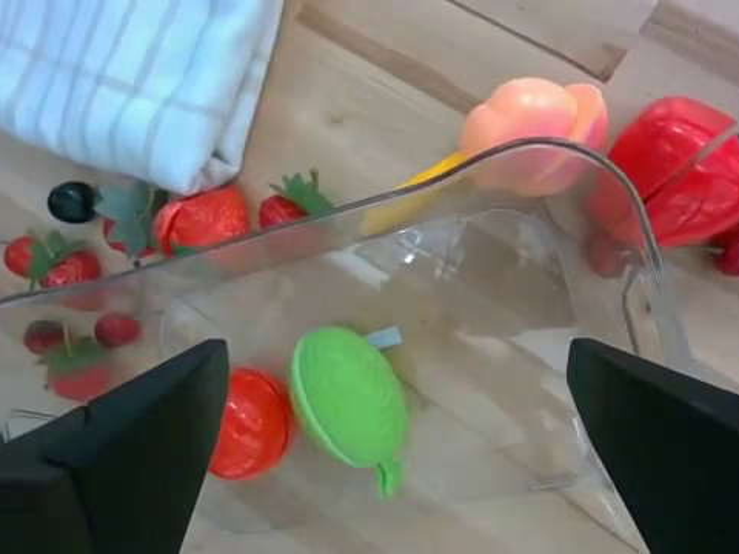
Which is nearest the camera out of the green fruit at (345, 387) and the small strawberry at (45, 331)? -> the green fruit
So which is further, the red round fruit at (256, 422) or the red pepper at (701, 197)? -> the red round fruit
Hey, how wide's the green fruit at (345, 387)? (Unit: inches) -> 2.6 in
